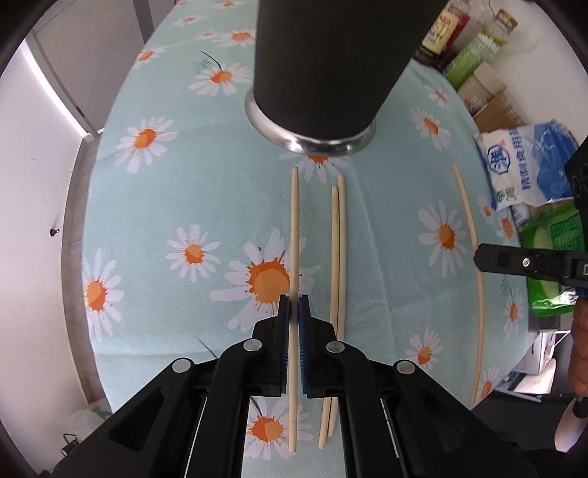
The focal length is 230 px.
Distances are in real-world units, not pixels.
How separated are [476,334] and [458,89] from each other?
35.5cm

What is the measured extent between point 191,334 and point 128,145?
16.8 cm

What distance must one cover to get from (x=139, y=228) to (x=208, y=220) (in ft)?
0.18

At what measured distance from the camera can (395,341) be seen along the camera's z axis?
0.14 meters

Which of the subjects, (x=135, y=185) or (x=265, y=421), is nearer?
(x=265, y=421)

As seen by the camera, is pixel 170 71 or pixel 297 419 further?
pixel 170 71

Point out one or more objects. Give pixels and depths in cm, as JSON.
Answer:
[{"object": "black cup", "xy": [323, 74], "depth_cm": 9.9}, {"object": "daisy tablecloth", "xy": [165, 176], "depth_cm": 14.5}]

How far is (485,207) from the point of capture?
0.19 meters

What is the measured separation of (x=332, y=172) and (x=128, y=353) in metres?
0.20

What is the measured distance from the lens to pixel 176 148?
15.1cm

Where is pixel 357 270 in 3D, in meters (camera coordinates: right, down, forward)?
(0.042, 0.017, 0.151)

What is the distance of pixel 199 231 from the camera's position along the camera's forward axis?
14.1 cm

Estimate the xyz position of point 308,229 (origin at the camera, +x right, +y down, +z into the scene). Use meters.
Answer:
(0.009, -0.011, 0.152)

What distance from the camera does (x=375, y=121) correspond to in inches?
7.25

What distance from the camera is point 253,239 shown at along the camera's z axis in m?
0.15

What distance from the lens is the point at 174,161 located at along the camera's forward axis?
0.488 ft

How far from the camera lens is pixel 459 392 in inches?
5.57

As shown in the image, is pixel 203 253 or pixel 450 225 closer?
pixel 203 253
